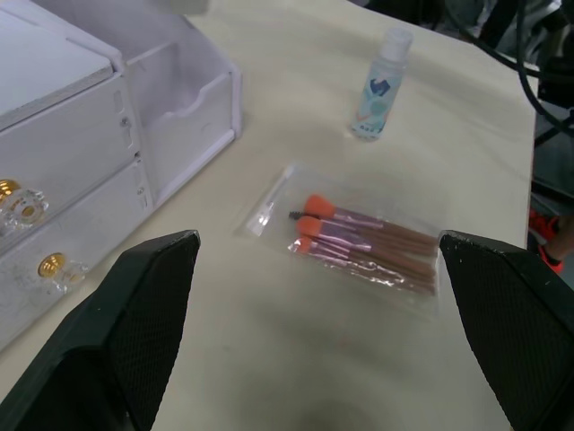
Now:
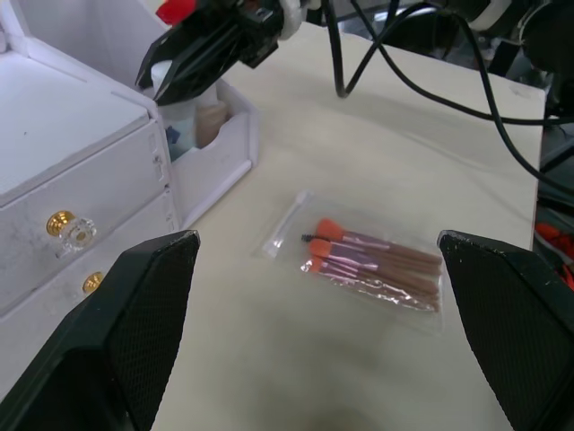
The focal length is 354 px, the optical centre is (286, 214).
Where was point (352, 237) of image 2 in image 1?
[343, 215]
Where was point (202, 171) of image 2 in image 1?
[178, 139]
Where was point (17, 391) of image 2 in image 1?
on the gripper
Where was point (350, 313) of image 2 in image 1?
[342, 298]
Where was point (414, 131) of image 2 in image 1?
[408, 103]
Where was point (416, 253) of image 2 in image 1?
[411, 233]
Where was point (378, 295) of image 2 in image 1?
[372, 278]
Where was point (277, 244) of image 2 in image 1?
[263, 222]
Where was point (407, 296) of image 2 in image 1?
[402, 279]
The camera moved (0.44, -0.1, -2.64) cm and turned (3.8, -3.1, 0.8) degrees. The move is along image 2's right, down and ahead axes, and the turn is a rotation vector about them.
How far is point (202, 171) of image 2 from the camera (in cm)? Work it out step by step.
Match in image 1: (178, 139)
Lens distortion: small
Without the rotation = (178, 139) rotated by (-3.8, 3.1, -0.8) degrees = (199, 165)
Shift in y = 165 - 171 = -6 px, too small to triangulate
Depth by eye ≈ 29.2 cm
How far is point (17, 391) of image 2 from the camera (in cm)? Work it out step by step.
Match in image 1: it moves with the camera, so can't triangulate
Depth by eye ≈ 5.1 cm
